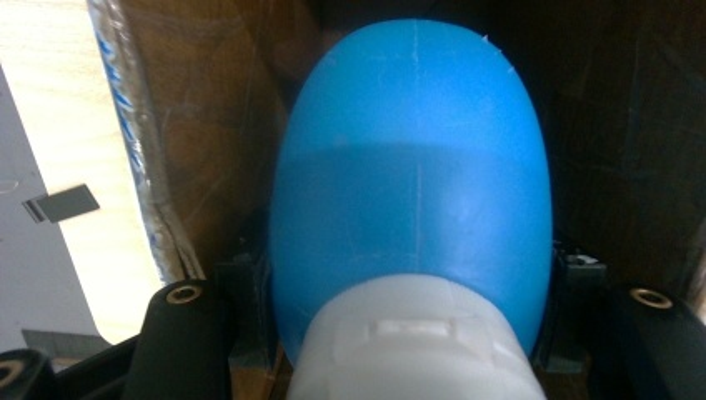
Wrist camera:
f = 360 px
> What is the depth value of the white cap near (417, 345) (cm)?
Maybe 5.2 cm.
> The blue bottle near (412, 192) is how far from the camera (cm)?
I'd say 6.5 cm.
> Estimate the distance that separates the blue bottle near (412, 192) and the white cap near (417, 345). Answer in cm.
Around 2.6 cm.
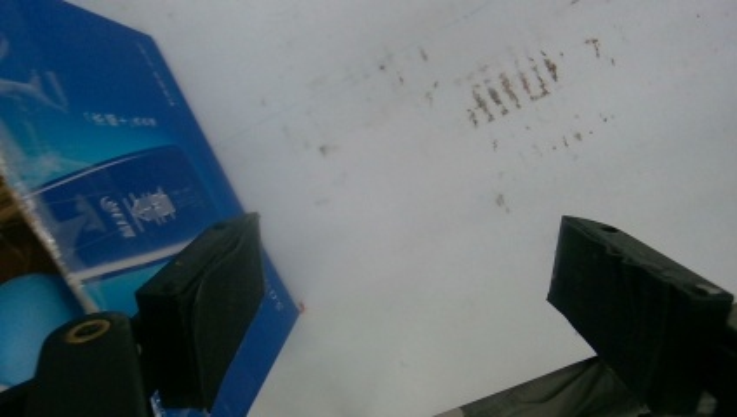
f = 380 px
> What is the depth value of pixel (520, 358) (cm)?
Maybe 32.5 cm.
> The blue box near (122, 164) is how far from the camera (cm)?
I'd say 19.2 cm.
> Estimate the distance that separates the blue box near (122, 164) and pixel (459, 379). Answer in cm.
Around 30.3 cm.
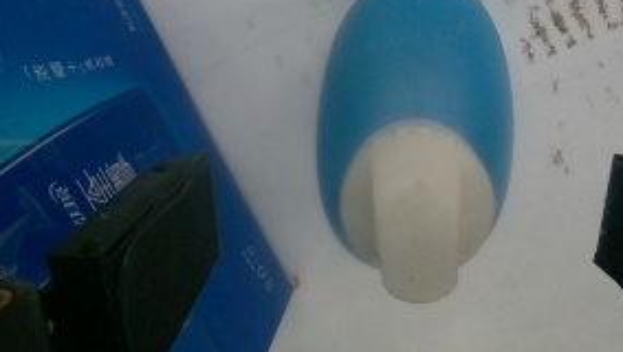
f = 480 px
> What is the depth value of pixel (522, 273) (cm)?
Maybe 30.3 cm.
> Pixel (161, 53) is how far from the camera (cm)?
I'd say 28.2 cm.
> Estimate the distance that separates pixel (78, 148) and pixel (161, 53). Answer in cm.
Around 10.4 cm.
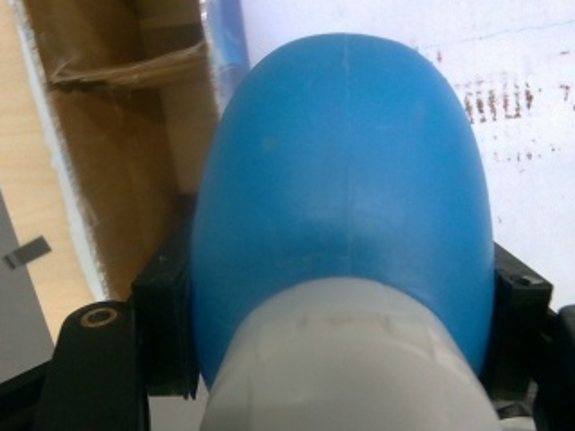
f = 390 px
> What is the depth value of the blue bottle near (344, 196) (cm)?
Maybe 6.9 cm.
> Pixel (139, 176) is how far from the camera (cm)?
I'd say 32.0 cm.
> Estimate the distance that separates the open cardboard box near (124, 135) and the blue bottle near (344, 196). Answer in cm.
Around 27.8 cm.
